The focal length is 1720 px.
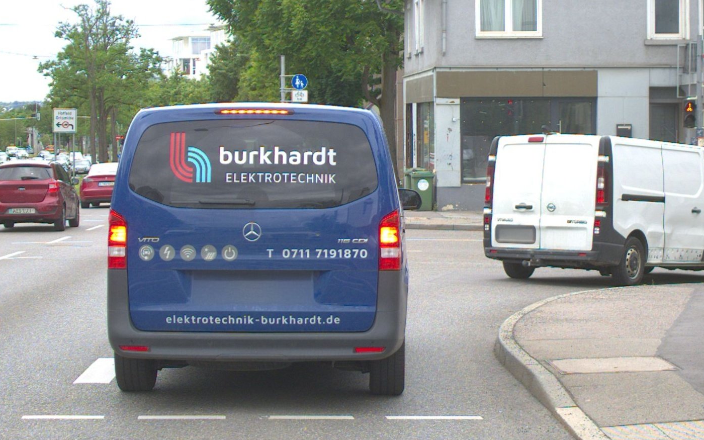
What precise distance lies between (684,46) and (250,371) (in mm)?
35419

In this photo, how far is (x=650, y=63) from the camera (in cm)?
4367

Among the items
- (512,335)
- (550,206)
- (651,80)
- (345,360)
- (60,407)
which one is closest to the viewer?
(345,360)

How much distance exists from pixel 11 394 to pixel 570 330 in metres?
5.31

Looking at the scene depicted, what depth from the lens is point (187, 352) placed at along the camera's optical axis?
32.4 feet

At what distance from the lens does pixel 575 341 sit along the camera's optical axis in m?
13.6

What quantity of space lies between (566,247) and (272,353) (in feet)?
40.6

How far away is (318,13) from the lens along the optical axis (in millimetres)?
57862

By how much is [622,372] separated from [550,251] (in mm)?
10358

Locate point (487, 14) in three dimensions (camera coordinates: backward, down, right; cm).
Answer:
(-4348, -516, 343)

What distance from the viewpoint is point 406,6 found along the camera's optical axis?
58018 millimetres

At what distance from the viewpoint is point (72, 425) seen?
10.0 metres

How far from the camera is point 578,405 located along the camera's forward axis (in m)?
10.6

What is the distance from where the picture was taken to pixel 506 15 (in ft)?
144

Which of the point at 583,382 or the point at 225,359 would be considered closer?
the point at 225,359

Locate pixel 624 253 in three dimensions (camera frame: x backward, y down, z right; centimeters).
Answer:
(-2166, 41, 342)

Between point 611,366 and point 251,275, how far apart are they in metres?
3.27

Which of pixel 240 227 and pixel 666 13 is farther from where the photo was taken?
pixel 666 13

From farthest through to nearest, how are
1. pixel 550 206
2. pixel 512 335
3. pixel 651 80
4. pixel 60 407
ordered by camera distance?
pixel 651 80 → pixel 550 206 → pixel 512 335 → pixel 60 407

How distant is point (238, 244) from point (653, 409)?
8.89ft

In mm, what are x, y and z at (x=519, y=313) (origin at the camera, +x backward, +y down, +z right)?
(-17764, 948, 1717)

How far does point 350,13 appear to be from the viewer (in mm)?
60582

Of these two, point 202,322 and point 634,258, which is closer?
point 202,322
